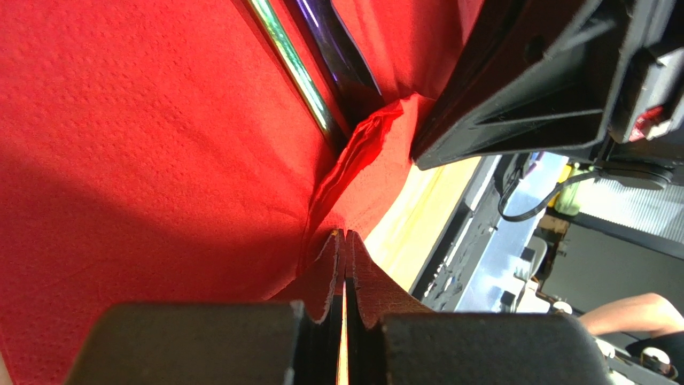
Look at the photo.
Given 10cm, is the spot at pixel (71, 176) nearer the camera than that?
Yes
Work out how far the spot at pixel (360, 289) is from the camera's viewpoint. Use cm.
8.5
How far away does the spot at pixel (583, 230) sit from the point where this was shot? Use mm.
3848
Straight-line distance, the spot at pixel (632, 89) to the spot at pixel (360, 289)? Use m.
0.114
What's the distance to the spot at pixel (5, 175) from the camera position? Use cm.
6.0
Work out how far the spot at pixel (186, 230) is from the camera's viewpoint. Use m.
0.091
